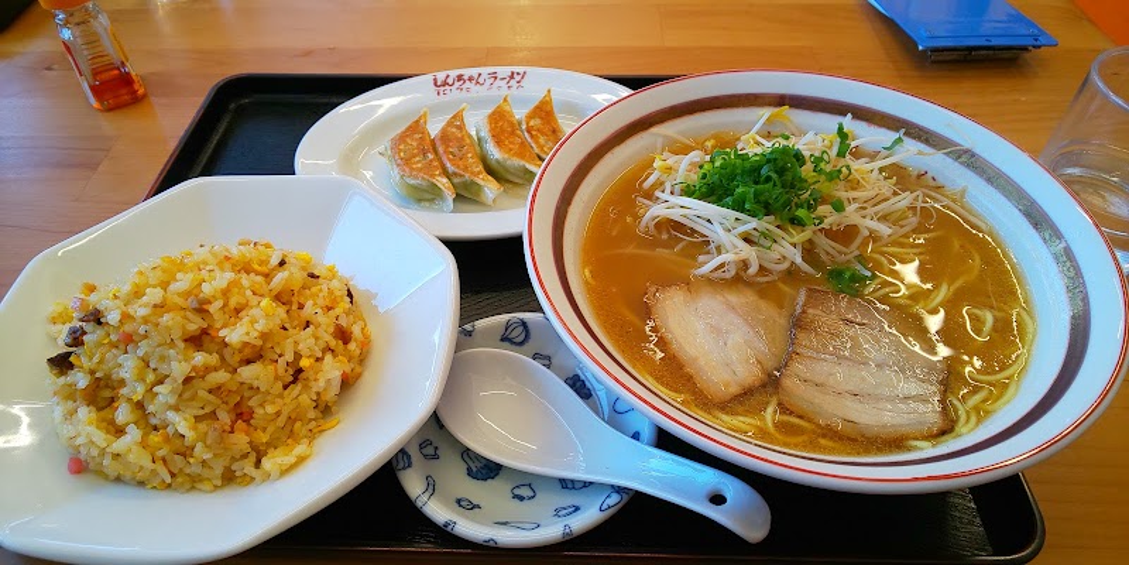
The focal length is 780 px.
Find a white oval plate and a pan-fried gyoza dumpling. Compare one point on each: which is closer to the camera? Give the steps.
White oval plate: pixel (441, 100), depth ≈ 55.0 cm
Pan-fried gyoza dumpling: pixel (419, 165), depth ≈ 48.3 cm
Compare the depths: 48.3 < 55.0
Closer: pan-fried gyoza dumpling
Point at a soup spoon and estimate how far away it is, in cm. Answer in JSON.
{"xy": [577, 439], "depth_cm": 32.2}
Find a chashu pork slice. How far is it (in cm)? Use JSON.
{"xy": [862, 369], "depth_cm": 32.1}
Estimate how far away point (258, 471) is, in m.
0.30
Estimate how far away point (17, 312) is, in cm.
33.8
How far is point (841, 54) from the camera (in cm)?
59.9
